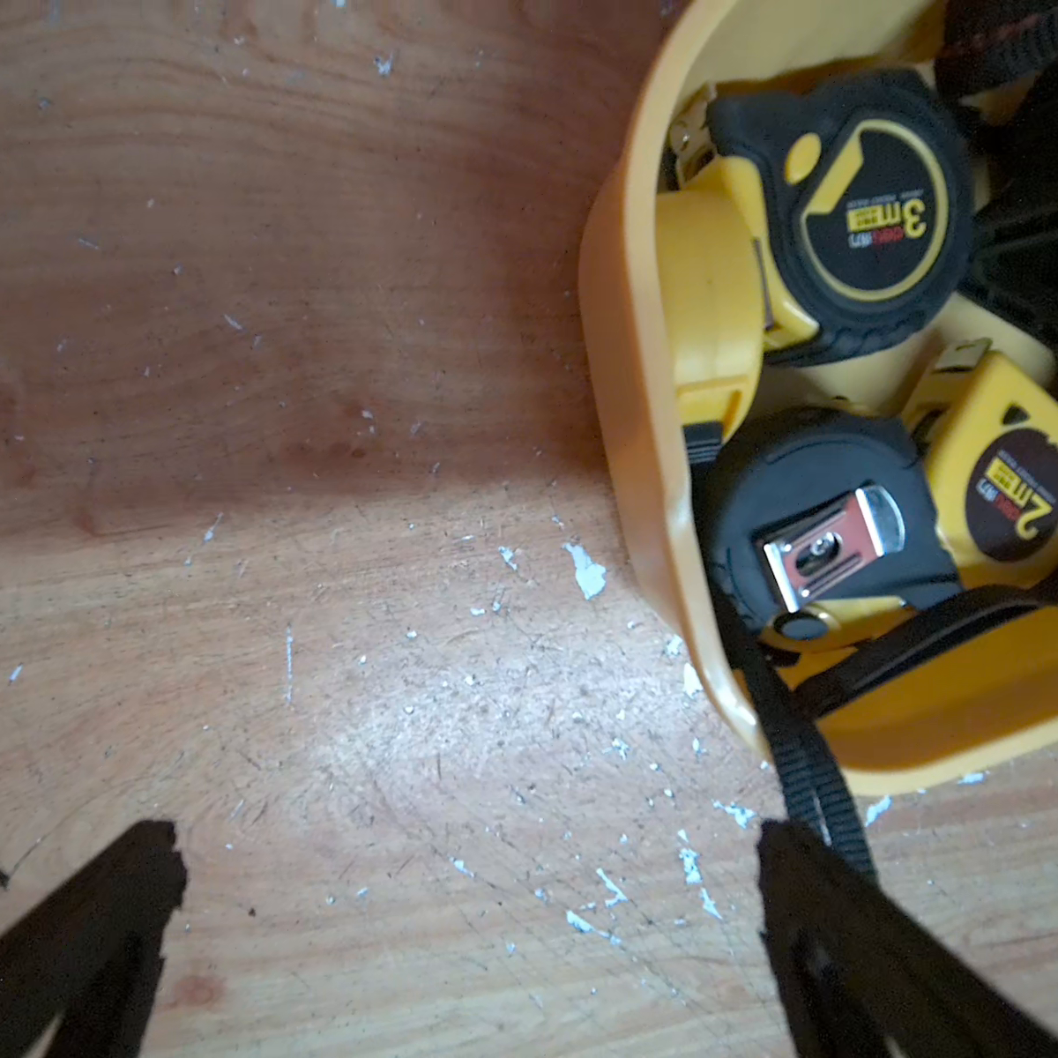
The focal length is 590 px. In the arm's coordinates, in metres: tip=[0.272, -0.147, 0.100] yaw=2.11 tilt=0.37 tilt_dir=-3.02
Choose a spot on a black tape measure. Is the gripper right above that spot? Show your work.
Black tape measure: pixel (840, 167)
Where the gripper would land: (411, 653)
Gap right in the picture ≈ 0.099 m
Gap up in the picture ≈ 0.119 m
Picture right, in the arm's axes = (cos(yaw), sin(yaw)) = (cos(2.11), sin(2.11)) = (-0.513, 0.858)
Picture up, in the arm's axes = (-sin(yaw), cos(yaw)) = (-0.858, -0.513)
Move = gap right × picture right + gap up × picture up = 0.099 × (-0.513, 0.858) + 0.119 × (-0.858, -0.513) = (-0.153, 0.024) m
Goal = tip + move = (0.272, -0.147) + (-0.153, 0.024) = (0.119, -0.123) m
Length of the move = √((-0.153)² + 0.024²) = 0.155 m
Lined up (within 0.02 m)? 0.155 ≥ 0.02, so no
